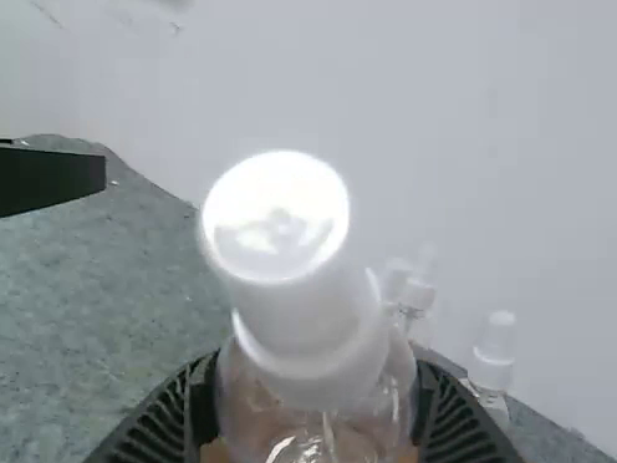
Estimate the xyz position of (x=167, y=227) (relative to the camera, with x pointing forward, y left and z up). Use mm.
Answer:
(665, 165, 5)

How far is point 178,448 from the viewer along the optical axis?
0.315ft

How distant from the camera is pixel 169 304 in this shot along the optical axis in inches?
20.55

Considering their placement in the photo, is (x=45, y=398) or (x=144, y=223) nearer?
(x=45, y=398)

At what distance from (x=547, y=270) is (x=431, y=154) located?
0.151 meters

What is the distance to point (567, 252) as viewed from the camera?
1.572ft

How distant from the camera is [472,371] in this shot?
0.321 metres

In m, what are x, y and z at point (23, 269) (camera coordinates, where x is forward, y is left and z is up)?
(0.506, 0.251, -0.034)

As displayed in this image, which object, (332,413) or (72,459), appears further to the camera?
(72,459)

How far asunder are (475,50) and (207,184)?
365 millimetres

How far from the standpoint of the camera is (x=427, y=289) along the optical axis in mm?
367

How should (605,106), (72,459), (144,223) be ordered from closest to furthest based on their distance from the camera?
(72,459)
(605,106)
(144,223)

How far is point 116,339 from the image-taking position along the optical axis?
1.484ft

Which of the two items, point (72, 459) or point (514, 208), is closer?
point (72, 459)

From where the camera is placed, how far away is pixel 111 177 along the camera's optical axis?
74.6 centimetres

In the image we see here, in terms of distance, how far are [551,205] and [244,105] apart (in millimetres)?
355

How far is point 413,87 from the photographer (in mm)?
533

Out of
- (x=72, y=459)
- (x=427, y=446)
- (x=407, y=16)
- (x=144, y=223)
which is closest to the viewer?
(x=427, y=446)

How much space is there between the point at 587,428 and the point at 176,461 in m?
0.511

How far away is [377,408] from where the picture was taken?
0.374 feet

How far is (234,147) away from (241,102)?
0.173 feet

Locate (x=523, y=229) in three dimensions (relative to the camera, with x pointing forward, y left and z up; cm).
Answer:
(49.7, -19.2, 0.2)

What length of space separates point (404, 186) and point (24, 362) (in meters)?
0.361
